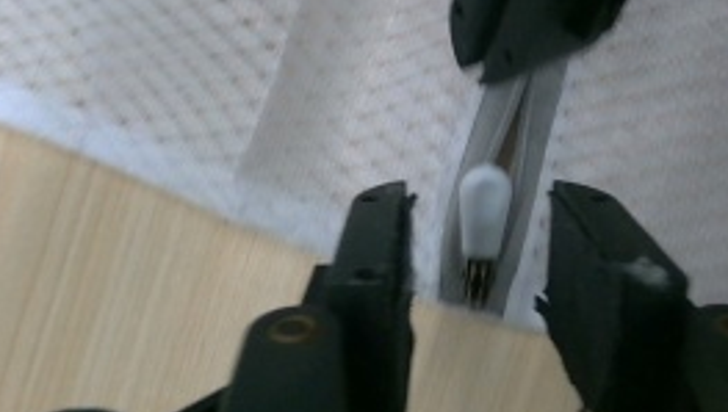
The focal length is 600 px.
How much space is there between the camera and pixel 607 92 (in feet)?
0.433

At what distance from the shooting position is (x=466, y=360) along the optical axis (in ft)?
0.456

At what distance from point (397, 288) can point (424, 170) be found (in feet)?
0.215

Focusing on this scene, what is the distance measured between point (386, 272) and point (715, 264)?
9.1 centimetres

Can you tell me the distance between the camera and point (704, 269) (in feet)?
0.415

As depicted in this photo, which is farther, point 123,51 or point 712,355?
point 123,51

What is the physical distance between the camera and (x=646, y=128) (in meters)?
0.130

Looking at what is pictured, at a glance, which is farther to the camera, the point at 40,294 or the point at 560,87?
the point at 40,294

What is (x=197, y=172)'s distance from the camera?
6.03 inches

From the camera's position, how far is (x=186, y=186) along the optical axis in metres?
0.154

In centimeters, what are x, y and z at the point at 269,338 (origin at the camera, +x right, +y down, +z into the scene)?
(-1.0, 1.5, 6.9)

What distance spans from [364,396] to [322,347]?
0.47 inches

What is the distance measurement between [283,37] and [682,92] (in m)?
0.095

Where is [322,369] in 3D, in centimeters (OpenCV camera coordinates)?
(-0.4, 1.7, 6.4)

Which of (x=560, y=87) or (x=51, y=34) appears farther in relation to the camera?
(x=51, y=34)

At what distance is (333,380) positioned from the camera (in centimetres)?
6.2

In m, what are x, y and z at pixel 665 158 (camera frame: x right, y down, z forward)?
(0.068, -0.011, 0.129)

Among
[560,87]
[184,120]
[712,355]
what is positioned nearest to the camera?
[712,355]

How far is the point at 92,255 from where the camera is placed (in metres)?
0.162

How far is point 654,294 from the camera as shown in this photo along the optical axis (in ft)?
0.212

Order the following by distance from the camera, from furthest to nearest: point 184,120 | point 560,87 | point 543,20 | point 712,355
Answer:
1. point 184,120
2. point 560,87
3. point 543,20
4. point 712,355

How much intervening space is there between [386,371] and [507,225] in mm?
70

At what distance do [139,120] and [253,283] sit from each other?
50mm
